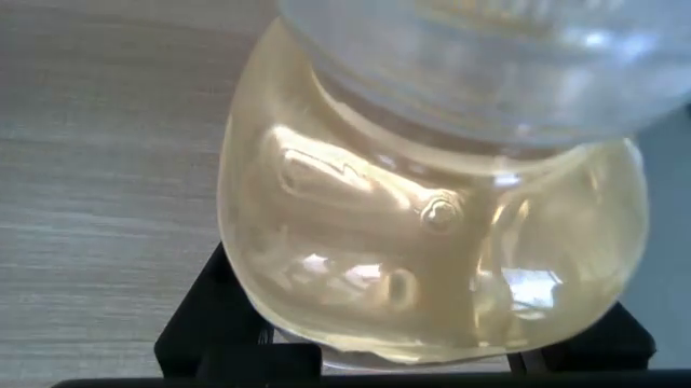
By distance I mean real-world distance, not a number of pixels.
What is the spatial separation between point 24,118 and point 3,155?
0.092 feet

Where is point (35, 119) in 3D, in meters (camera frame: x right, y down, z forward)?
(-0.200, -0.047, 0.223)

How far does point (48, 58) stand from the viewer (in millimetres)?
240

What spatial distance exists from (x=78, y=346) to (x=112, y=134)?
130 millimetres

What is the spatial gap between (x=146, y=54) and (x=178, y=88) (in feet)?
0.129

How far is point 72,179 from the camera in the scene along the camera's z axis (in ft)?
0.701

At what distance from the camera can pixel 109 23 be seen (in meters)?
0.262

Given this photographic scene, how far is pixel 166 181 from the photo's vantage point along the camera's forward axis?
0.226 m

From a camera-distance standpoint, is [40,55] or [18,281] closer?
[18,281]

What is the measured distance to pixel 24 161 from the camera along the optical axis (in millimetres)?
212

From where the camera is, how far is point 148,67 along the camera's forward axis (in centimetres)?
25.5

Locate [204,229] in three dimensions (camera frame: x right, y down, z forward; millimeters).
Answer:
(-88, 23, 220)

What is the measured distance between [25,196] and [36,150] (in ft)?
0.102

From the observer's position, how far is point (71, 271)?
0.640ft

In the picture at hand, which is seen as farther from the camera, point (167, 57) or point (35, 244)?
point (167, 57)

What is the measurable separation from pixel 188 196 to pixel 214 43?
0.428ft

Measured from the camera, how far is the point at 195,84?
0.257 metres

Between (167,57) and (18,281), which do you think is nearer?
(18,281)

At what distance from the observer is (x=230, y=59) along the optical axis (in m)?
0.272

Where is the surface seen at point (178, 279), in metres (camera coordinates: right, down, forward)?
(-0.098, 0.052, 0.206)
